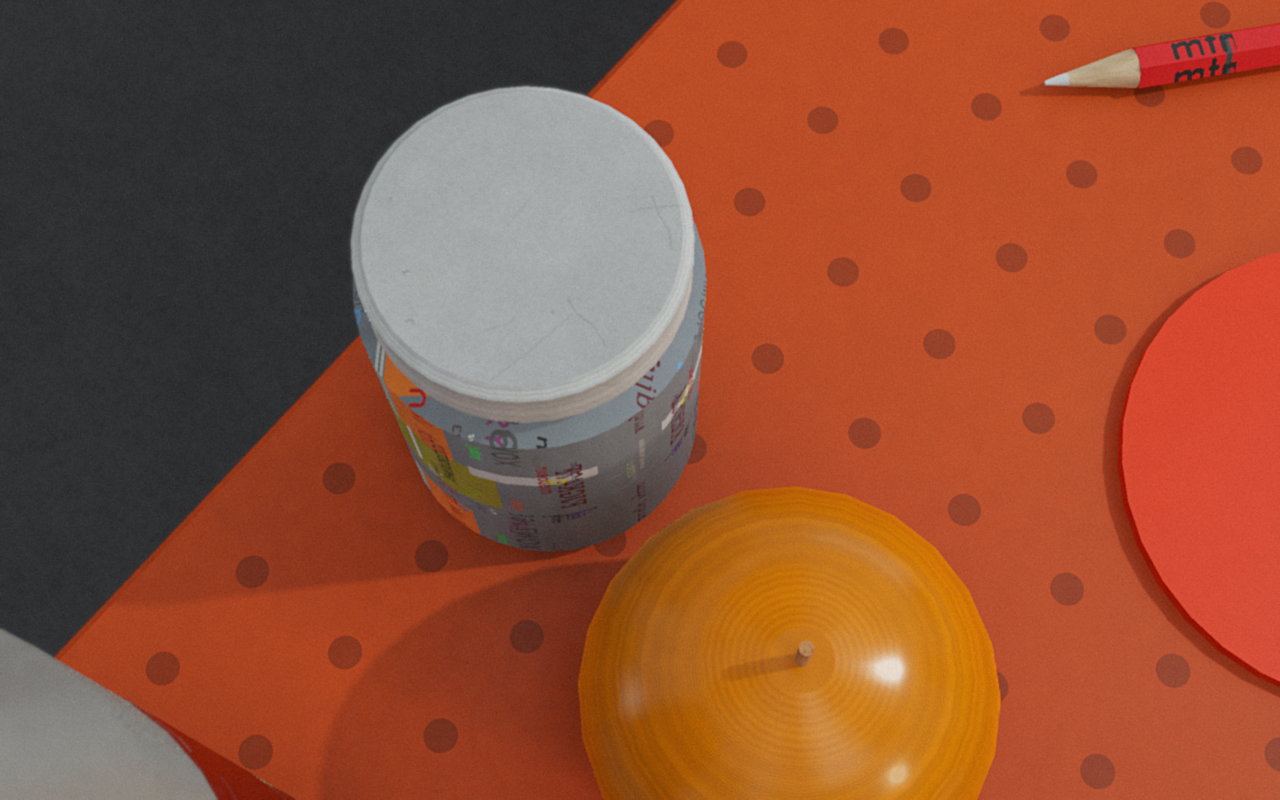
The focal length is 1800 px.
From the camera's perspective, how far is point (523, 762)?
37.3 centimetres

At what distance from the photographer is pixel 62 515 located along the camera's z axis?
1271 mm

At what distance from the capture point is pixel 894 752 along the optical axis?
12.05 inches

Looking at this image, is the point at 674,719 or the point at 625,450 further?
the point at 625,450

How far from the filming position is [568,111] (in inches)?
12.24

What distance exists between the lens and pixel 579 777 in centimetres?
37.2

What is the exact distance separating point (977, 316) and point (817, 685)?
0.129 metres

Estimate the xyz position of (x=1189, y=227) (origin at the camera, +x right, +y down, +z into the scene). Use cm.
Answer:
(12.6, -3.9, 41.1)

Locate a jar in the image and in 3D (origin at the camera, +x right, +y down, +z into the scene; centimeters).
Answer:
[534, 313], at (-1.8, -1.4, 29.9)

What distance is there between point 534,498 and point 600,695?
0.041m

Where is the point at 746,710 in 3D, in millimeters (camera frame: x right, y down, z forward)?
(18, 53, 305)

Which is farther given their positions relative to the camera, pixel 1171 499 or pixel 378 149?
pixel 378 149

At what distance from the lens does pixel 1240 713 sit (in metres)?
0.375

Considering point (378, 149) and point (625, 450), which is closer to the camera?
point (625, 450)

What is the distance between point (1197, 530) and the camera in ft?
1.260

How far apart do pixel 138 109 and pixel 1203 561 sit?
1.143 m

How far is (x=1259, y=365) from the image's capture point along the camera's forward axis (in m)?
0.396

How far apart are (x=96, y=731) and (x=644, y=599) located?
146mm
